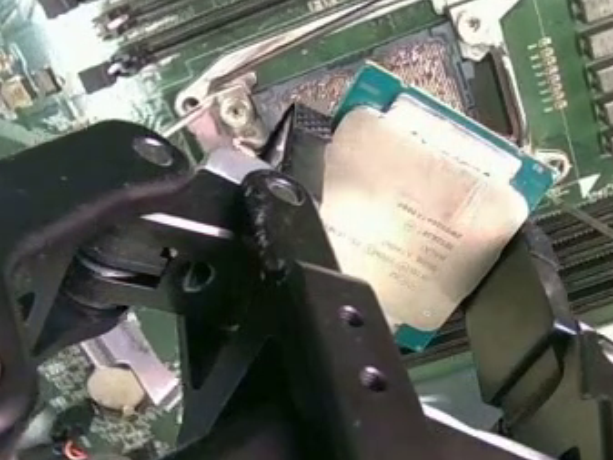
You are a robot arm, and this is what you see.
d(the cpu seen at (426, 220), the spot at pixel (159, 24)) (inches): 4
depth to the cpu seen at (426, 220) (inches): 6
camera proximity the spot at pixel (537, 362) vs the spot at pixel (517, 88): spot at pixel (537, 362)
